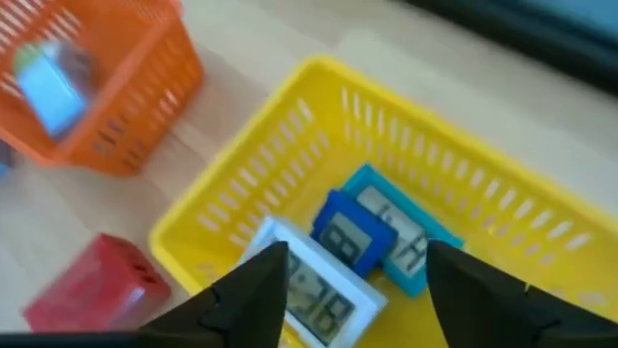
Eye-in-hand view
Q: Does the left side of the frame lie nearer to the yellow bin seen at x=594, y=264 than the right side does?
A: No
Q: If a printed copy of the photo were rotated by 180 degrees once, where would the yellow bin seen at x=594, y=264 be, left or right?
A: Left
